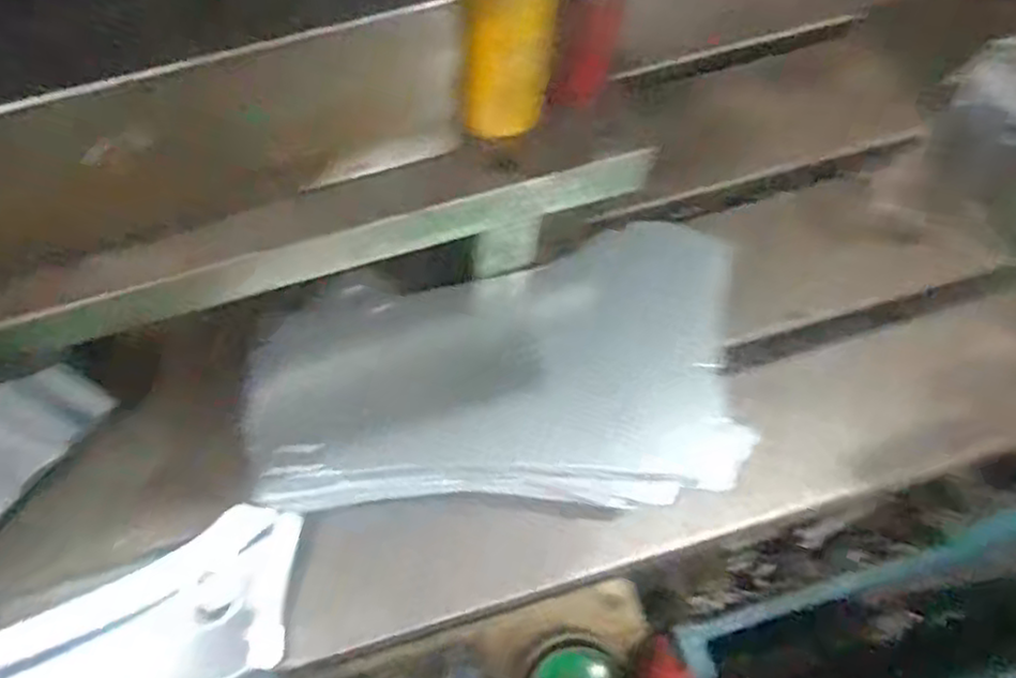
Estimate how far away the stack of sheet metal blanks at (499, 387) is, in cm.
56.1
